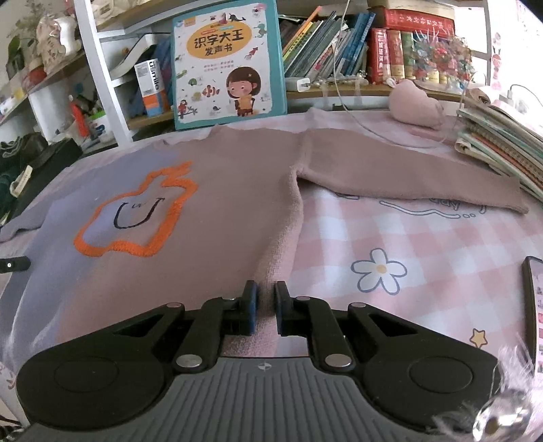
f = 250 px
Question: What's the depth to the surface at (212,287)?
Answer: About 0.163m.

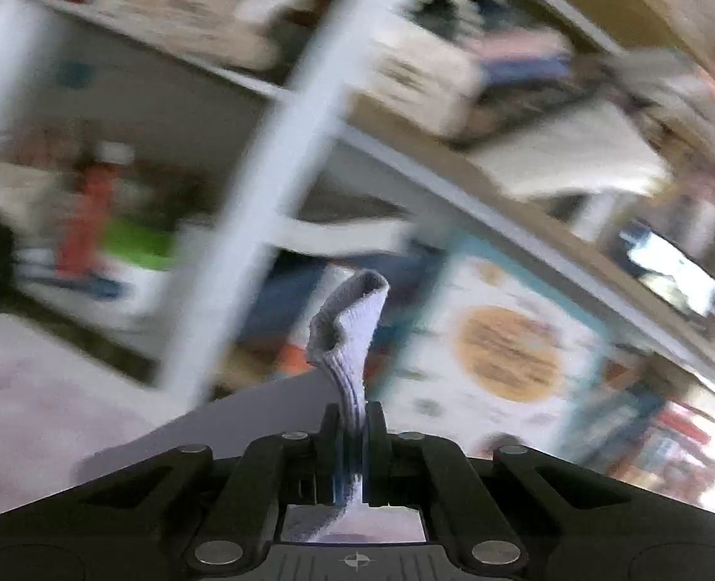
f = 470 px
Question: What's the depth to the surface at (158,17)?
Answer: About 0.334m.

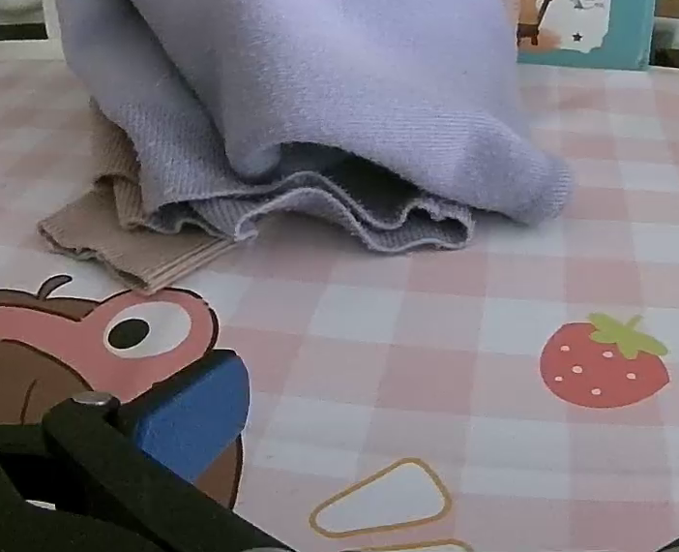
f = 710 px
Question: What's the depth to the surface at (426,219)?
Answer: About 0.261m.

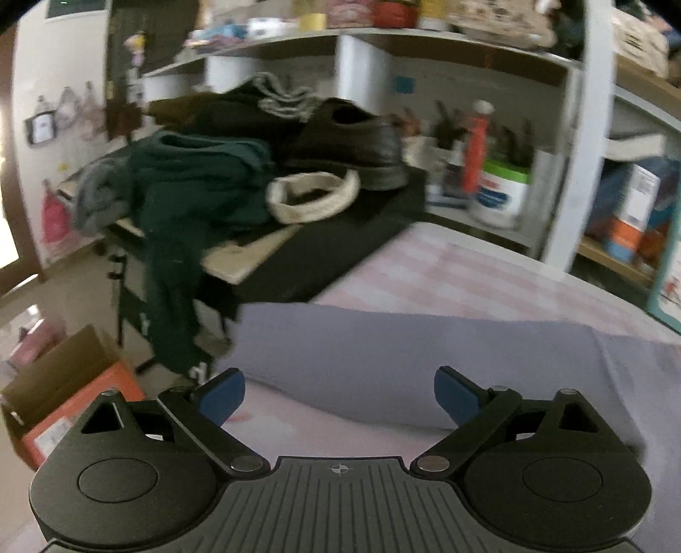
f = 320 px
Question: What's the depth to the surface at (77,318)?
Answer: About 1.261m.

